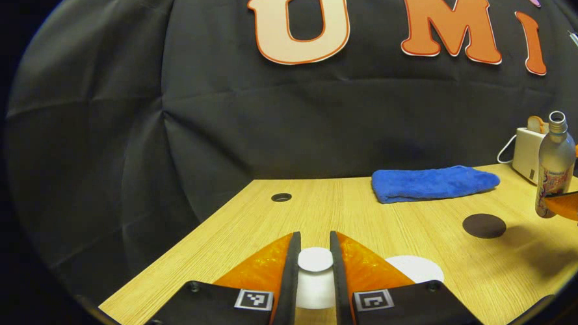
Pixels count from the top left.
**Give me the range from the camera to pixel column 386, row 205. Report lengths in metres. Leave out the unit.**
0.439

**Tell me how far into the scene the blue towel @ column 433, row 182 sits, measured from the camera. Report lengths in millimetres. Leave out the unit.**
433

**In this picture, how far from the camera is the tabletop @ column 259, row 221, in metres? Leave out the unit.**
0.439

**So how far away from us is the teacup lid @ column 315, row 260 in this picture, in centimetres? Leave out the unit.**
10.8

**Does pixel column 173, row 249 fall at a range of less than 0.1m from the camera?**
No.

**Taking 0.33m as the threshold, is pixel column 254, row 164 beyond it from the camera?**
Yes.

